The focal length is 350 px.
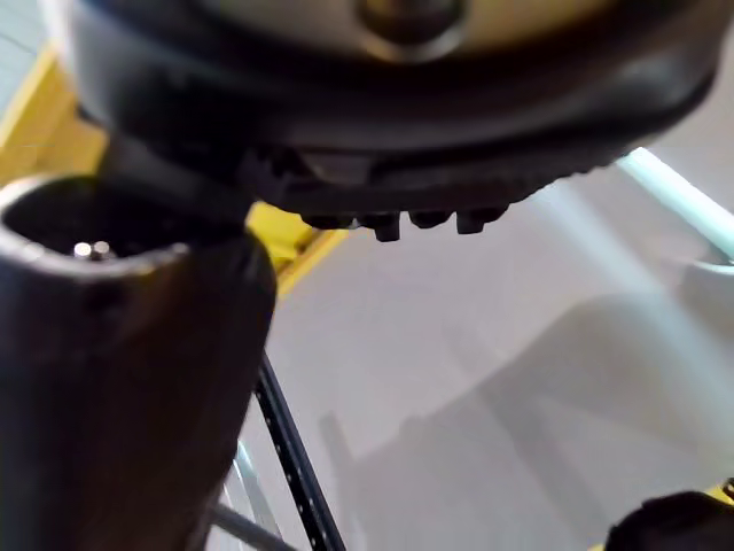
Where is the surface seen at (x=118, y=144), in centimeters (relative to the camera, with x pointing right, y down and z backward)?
(-3.6, -2.0, -4.8)

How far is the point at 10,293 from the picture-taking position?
0.034 metres

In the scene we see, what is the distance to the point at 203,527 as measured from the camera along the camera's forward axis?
70mm

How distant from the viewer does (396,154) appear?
0.055 m

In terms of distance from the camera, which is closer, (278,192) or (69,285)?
(69,285)

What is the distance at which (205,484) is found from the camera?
62 millimetres

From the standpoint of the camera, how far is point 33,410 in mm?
38

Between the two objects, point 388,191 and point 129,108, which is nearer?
point 129,108

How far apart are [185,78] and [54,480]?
51 mm

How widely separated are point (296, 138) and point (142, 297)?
29 mm

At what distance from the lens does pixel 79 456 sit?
41 millimetres

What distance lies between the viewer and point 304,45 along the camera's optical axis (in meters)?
0.043

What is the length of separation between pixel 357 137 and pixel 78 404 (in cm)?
4.8

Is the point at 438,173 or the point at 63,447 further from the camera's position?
the point at 438,173

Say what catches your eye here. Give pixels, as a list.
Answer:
- grey wall (482, 346)

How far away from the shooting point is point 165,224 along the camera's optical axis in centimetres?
5.0

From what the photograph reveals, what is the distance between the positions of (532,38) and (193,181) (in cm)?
5.0

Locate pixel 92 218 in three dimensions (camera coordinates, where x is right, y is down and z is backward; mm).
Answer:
(-35, -8, -43)
